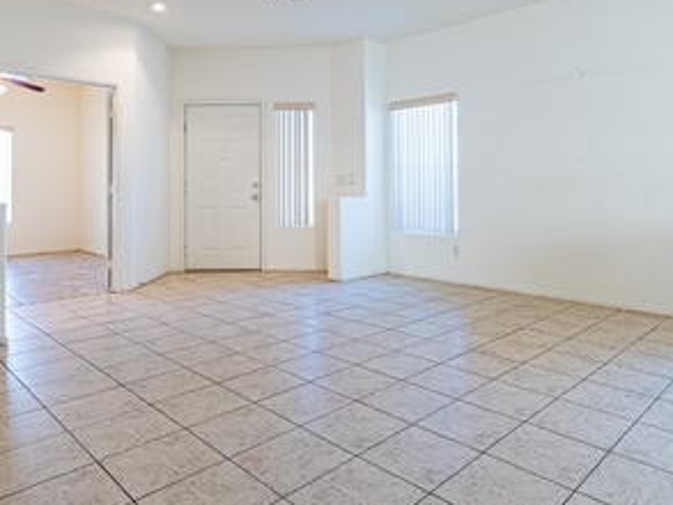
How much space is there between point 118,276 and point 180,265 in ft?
3.93

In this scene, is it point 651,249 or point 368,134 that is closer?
point 651,249

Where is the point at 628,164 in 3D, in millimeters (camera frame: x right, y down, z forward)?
(2499, -780, 4176)

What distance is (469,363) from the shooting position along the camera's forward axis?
10.6 ft

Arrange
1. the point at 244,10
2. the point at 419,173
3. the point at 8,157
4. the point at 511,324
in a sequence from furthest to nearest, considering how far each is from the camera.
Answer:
the point at 8,157
the point at 419,173
the point at 244,10
the point at 511,324

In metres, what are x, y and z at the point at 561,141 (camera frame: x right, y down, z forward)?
(2.12, -1.07, 4.60)

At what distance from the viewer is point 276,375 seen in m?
3.14

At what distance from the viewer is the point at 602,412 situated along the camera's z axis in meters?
2.54

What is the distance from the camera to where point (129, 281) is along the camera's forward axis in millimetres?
5696

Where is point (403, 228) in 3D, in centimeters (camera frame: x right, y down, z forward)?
(85, -35, 629)

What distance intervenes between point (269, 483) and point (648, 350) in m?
2.65

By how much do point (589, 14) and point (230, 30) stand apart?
3744mm

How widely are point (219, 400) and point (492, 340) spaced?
190 centimetres

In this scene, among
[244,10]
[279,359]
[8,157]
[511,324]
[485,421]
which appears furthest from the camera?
[8,157]

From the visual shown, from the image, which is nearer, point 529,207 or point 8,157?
point 529,207

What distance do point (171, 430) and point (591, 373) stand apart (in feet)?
7.48

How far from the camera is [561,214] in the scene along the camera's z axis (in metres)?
4.69

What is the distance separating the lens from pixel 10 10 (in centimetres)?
444

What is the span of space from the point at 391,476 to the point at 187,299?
3.51 m

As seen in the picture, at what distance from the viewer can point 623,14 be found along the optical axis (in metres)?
4.02

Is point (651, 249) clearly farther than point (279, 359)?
Yes

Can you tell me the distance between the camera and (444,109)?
566 centimetres

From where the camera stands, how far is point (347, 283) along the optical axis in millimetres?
5915
